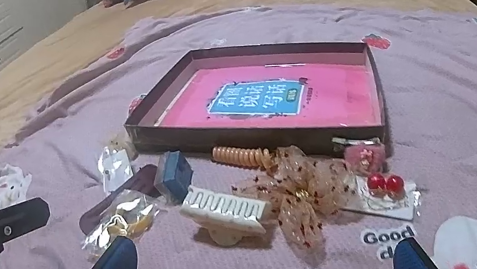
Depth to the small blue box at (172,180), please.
about 294mm
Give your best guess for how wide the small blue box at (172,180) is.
about 36mm
